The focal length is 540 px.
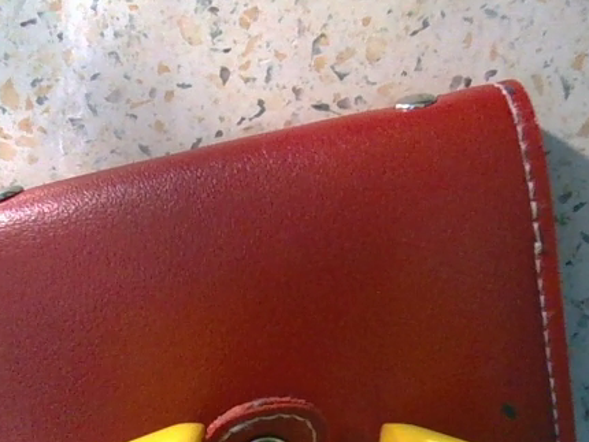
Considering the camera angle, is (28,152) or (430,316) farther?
(28,152)

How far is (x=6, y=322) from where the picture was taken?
0.083m

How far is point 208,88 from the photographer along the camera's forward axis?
100 millimetres

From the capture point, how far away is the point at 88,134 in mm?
102

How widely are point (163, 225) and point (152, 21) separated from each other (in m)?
0.041

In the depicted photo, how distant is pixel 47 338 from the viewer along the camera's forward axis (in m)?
0.083

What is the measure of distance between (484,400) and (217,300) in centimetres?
4.6

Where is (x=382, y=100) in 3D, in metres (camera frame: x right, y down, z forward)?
(0.016, -0.022, 0.099)

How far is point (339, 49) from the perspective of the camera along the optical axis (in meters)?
0.098

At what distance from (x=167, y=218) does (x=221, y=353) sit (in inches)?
0.89

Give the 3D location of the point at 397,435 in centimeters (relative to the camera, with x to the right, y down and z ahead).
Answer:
(1.6, 3.3, 8.0)

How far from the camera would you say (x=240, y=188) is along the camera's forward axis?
0.266 ft

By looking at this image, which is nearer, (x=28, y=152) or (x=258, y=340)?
(x=258, y=340)

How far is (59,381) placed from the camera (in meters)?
0.084

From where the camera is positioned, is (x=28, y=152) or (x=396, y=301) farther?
(x=28, y=152)

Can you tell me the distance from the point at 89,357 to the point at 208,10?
6.4 centimetres

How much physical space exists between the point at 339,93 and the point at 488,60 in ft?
0.088

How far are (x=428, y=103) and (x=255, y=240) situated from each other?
3.5 cm

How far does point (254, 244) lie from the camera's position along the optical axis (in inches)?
3.20

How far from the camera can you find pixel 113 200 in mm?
82

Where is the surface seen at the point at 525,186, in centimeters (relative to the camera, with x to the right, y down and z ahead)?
(3.5, -0.5, 8.1)
